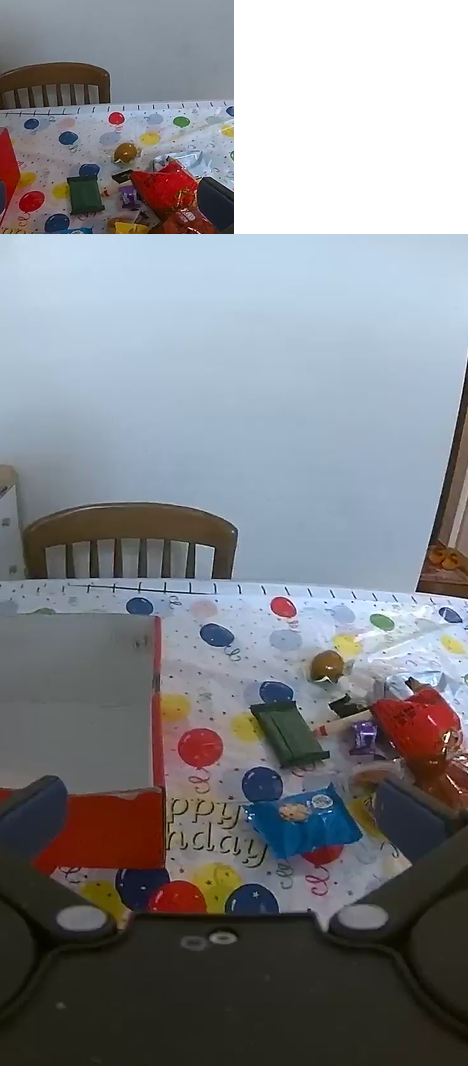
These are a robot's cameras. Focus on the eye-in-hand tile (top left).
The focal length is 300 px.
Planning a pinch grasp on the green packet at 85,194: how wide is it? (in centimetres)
Maybe 4.9 cm.
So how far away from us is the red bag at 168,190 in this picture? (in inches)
15.8 in, roughly.
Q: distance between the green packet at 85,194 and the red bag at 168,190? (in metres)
Straight line: 0.142 m.
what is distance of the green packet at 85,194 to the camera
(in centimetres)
Approximately 47.2 cm.
